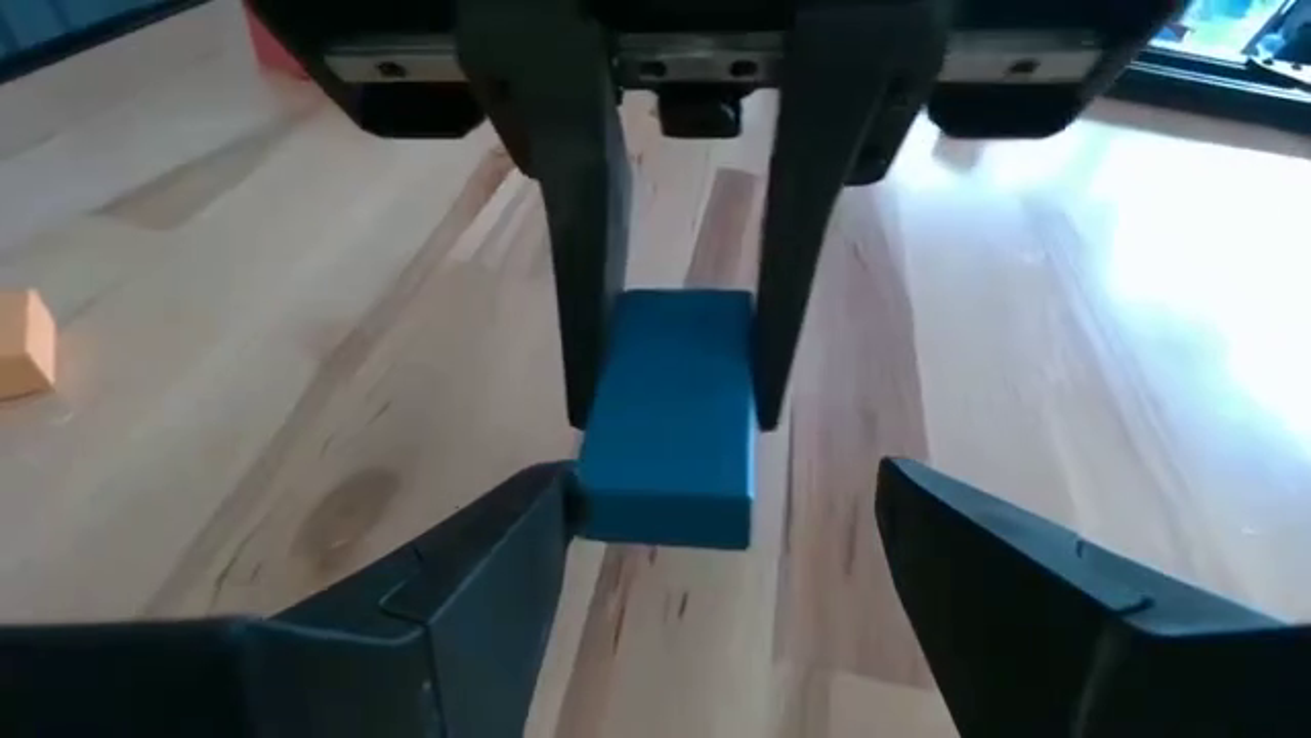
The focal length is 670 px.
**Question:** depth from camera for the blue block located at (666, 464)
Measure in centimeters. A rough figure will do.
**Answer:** 11

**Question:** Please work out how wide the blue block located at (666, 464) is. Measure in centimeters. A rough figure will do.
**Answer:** 3

